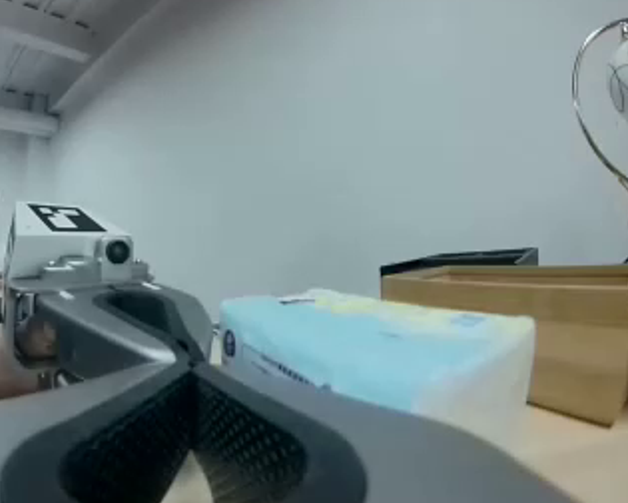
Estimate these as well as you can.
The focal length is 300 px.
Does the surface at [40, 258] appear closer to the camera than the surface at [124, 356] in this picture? No.
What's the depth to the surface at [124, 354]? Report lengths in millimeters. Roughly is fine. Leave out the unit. 88
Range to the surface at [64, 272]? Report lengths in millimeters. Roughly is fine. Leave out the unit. 129
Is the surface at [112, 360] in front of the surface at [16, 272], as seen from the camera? Yes.
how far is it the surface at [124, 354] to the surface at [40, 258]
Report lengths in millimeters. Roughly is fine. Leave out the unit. 102
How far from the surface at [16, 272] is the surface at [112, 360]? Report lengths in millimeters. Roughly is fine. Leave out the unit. 98
